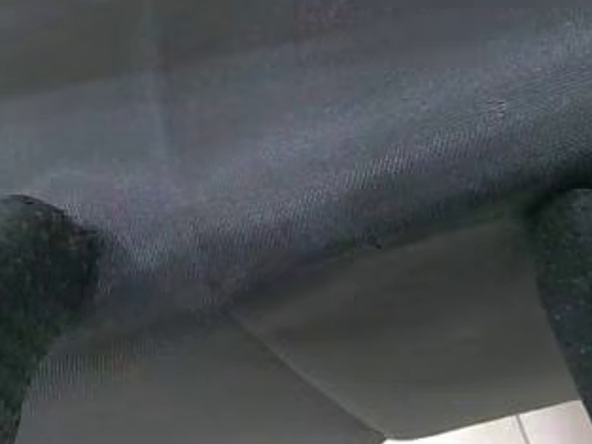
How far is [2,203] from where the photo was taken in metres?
0.094

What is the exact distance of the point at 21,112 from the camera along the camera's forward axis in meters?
0.126

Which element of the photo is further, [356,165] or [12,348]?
[356,165]

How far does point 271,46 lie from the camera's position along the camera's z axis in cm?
11.9

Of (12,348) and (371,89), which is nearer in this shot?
(12,348)

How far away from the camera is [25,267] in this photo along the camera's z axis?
0.288 feet

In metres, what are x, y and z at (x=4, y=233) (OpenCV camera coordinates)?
(-0.033, 0.001, 0.086)

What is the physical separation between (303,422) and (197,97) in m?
0.066

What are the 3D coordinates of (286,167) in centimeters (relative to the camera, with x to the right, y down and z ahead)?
(-0.1, -0.8, 10.9)

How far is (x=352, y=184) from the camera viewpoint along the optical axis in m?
0.105

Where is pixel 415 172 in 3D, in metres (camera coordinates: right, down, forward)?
(0.016, -0.007, 0.104)

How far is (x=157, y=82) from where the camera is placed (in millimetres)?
121

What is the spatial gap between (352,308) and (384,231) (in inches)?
0.66

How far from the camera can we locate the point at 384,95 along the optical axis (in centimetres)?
11.1

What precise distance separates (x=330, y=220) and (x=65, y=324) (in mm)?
37

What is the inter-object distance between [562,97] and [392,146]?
0.076 feet

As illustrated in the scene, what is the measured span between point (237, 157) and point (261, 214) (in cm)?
1.1

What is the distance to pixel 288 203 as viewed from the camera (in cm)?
10.6

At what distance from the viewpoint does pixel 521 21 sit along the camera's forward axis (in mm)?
112

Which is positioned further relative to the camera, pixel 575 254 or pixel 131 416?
pixel 131 416

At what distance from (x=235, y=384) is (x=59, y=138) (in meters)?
0.049
